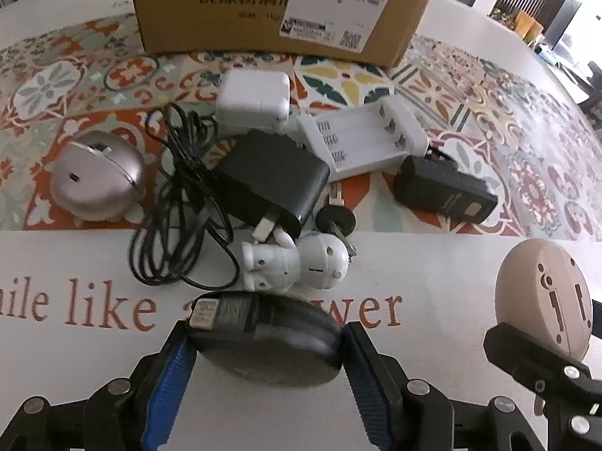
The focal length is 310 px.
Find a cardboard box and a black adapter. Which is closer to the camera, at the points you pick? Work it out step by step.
Cardboard box: at (371, 3), depth: about 17.5 cm
Black adapter: at (270, 178), depth: about 14.8 cm
Depths: 14.8 < 17.5
Closer: black adapter
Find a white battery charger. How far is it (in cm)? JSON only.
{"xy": [253, 99], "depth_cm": 16.9}
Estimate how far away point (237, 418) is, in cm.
13.2
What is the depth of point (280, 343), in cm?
9.6
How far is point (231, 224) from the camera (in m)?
0.17
